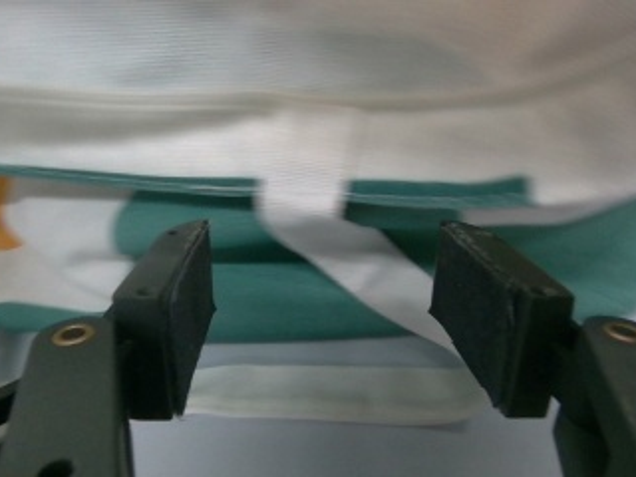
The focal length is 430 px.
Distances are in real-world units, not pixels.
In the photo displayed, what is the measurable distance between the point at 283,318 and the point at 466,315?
0.100 m

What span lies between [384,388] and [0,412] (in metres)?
0.129

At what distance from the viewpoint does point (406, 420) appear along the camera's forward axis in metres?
0.156

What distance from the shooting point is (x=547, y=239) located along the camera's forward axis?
0.178 m

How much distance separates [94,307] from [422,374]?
14.7 cm

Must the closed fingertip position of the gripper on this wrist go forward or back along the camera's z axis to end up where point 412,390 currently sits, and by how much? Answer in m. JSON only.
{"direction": "forward", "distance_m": 0.051}

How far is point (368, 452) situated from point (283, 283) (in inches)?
2.79

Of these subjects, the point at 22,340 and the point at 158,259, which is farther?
the point at 22,340

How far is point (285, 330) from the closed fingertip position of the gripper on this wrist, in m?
0.081

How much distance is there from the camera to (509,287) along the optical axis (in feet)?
0.263

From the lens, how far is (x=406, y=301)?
176 mm

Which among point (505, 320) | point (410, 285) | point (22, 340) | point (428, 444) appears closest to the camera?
point (505, 320)

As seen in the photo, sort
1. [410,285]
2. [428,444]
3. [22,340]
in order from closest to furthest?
[428,444] → [410,285] → [22,340]

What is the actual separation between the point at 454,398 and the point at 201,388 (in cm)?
10.1

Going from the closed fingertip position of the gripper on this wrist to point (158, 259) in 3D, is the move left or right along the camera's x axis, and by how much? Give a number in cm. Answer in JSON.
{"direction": "left", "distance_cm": 3.7}

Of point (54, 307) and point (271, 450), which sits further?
point (54, 307)

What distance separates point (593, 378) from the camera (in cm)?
6.6

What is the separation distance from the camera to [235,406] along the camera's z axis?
0.173 m

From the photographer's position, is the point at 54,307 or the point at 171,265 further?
the point at 54,307

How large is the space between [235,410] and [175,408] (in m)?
0.100

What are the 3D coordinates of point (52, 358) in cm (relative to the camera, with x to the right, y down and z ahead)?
(-4.0, 1.8, 6.3)

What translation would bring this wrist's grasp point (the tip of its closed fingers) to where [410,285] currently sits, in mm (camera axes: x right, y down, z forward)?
(33, 12, 61)

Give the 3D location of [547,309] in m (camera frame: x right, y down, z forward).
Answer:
(0.040, 0.012, 0.076)

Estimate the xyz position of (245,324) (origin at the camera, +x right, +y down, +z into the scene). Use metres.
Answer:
(-0.031, 0.037, 0.186)

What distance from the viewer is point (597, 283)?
18.4cm

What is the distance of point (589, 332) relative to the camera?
0.236 feet

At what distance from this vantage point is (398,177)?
14.3 centimetres
